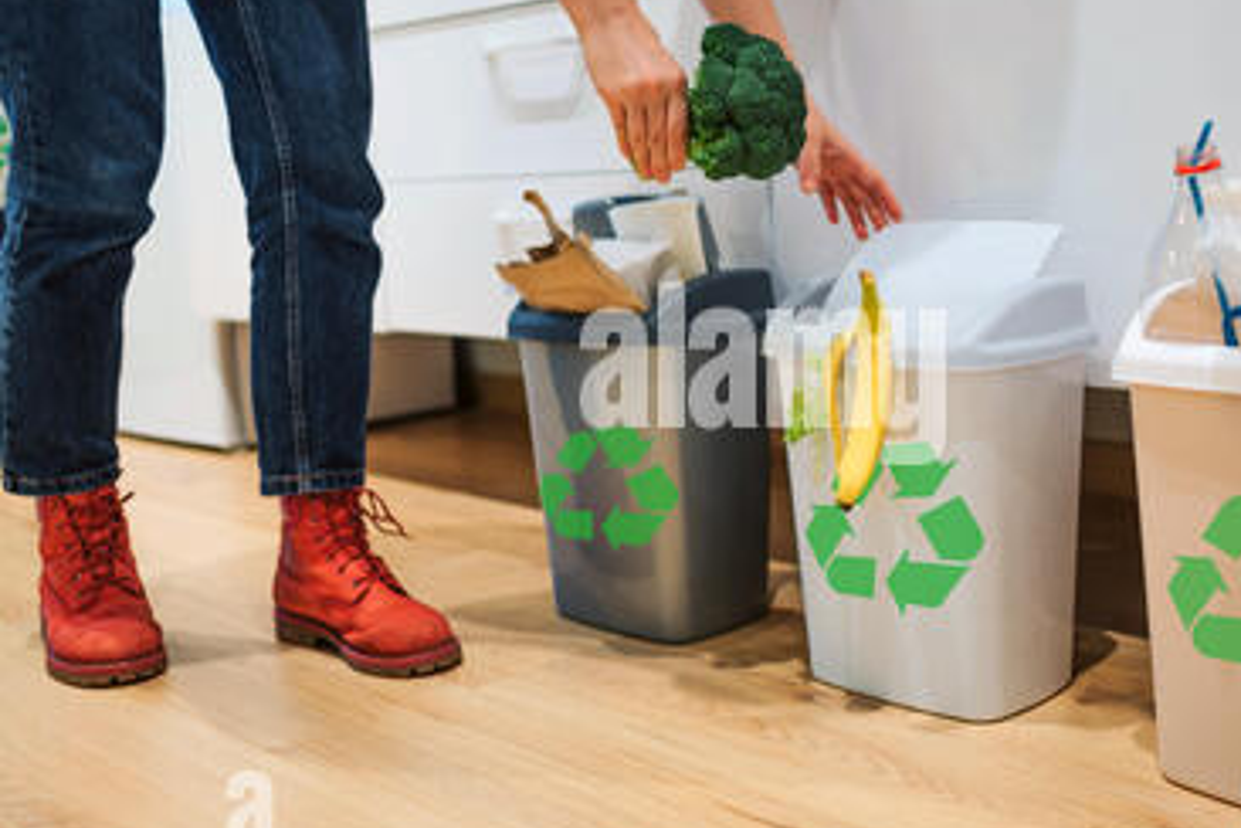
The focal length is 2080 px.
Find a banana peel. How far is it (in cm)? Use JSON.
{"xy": [866, 395], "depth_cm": 156.6}
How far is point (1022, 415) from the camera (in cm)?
155.8
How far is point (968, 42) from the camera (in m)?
1.723
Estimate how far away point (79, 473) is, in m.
1.687
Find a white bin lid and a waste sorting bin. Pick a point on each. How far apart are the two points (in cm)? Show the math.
White bin lid: pixel (971, 293), depth: about 158.7 cm
Waste sorting bin: pixel (947, 473), depth: about 155.2 cm
Offset in the image plane: about 13.8 cm
Depth offset = 158.7 - 155.2 = 3.5 cm
Total distance = sqrt(offset in the image plane^2 + depth offset^2) = sqrt(13.8^2 + 3.5^2) = 14.2 cm
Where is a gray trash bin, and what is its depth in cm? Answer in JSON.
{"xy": [652, 476], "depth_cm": 175.9}
